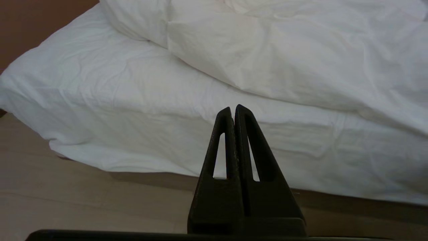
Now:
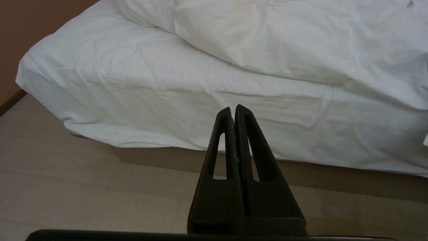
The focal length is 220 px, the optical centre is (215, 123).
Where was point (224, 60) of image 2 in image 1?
[223, 81]
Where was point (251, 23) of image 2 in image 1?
[253, 41]
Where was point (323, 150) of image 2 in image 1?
[333, 180]
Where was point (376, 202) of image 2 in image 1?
[387, 227]
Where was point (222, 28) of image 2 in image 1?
[220, 46]
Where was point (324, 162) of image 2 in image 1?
[334, 192]
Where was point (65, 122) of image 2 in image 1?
[50, 142]
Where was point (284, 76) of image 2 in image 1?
[290, 101]
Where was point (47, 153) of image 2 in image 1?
[35, 170]
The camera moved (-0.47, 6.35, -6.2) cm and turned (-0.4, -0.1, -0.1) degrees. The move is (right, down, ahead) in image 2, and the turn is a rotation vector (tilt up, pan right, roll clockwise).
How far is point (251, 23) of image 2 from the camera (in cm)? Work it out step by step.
In image 1: (253, 41)
Lens distortion: small
Without the rotation = (253, 41) rotated by (0.4, 0.1, 0.1) degrees = (254, 39)
Parallax in y = 39 - 23 = 16 px
Pixels from centre = 39 - 123 = -84 px
Depth = (focal length * move down - pixels from centre * move ahead) / parallax = (220 * 6.35 - (-84) * (-6.2)) / 16 = (1397 - 520.8) / 16 = 876.2 / 16 = 54.8 cm
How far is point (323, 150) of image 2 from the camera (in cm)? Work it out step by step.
In image 1: (333, 180)
Lens distortion: small
Without the rotation = (333, 180) rotated by (0.4, 0.1, 0.1) degrees = (333, 179)
Parallax in y = 179 - 150 = 29 px
Pixels from centre = 179 - 123 = 56 px
Depth = (focal length * move down - pixels from centre * move ahead) / parallax = (220 * 6.35 - 56 * (-6.2)) / 29 = (1397 - (-347.2)) / 29 = 1744.2 / 29 = 60.1 cm
